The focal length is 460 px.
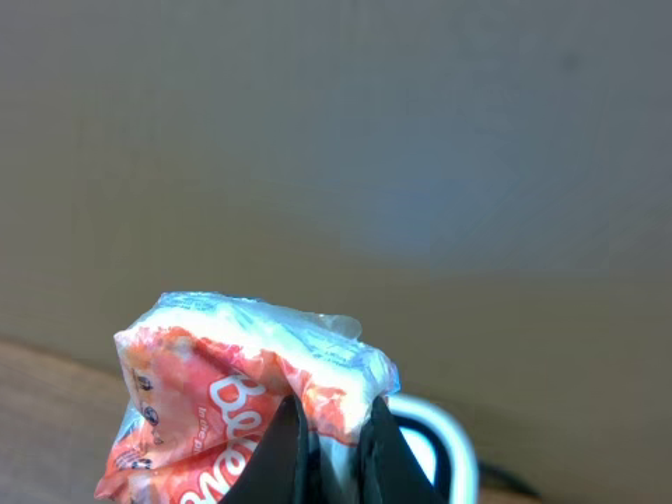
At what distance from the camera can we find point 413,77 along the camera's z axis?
0.542 ft

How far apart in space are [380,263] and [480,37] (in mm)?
97

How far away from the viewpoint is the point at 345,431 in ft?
0.266

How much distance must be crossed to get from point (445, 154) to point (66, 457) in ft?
0.819

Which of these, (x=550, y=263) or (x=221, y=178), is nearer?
(x=550, y=263)

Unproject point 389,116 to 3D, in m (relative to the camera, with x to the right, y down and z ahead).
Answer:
(0.021, -0.052, 0.174)

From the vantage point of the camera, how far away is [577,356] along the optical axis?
191 mm

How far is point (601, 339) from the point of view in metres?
0.184

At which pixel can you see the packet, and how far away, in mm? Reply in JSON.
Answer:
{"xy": [228, 406], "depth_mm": 100}

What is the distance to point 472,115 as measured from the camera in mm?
164

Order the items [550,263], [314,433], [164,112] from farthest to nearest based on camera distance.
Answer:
[164,112] → [550,263] → [314,433]

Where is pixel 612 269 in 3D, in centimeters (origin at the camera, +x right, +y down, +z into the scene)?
(10.5, 0.7, 17.1)

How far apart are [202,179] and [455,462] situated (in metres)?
0.158

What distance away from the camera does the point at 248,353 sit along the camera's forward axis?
9.7 centimetres

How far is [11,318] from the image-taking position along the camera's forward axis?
0.303 metres

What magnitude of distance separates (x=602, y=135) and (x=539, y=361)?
0.098m

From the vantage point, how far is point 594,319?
0.182m

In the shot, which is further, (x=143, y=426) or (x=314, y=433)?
(x=143, y=426)
